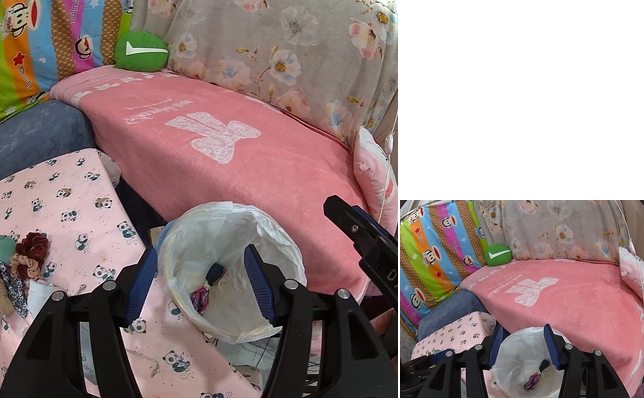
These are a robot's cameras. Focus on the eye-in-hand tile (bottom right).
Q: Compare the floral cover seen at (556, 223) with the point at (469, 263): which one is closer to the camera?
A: The floral cover seen at (556, 223).
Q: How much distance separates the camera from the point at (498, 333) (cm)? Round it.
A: 10 cm.
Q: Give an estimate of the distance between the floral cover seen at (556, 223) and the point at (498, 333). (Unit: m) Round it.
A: 0.90 m.
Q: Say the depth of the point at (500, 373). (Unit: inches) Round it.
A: 10 in.
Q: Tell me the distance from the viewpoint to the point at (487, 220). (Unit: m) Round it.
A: 0.95 m.
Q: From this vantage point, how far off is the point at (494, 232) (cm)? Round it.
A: 108 cm.
